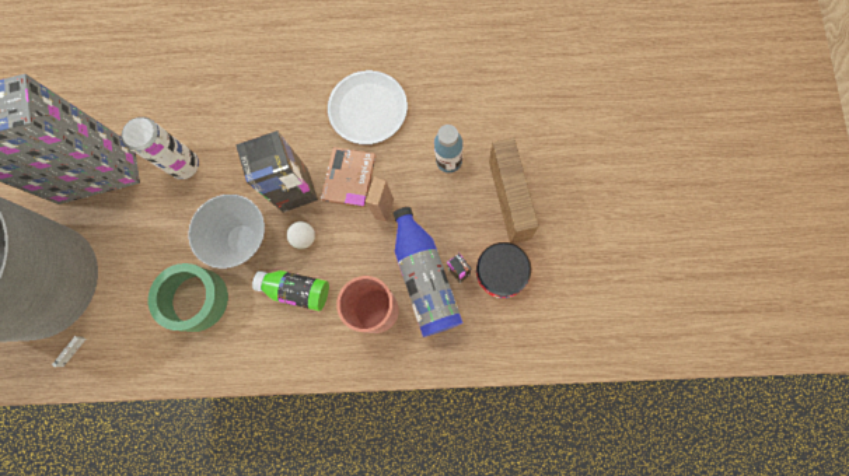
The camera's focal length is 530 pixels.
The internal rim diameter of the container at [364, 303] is 0.070m.
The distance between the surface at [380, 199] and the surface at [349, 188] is 0.115m.
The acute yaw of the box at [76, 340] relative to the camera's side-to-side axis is 55°.
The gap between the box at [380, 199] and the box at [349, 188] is 0.023m.
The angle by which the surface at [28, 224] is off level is 86°.
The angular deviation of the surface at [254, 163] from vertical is 90°.
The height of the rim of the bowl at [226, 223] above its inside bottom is 0.057m.
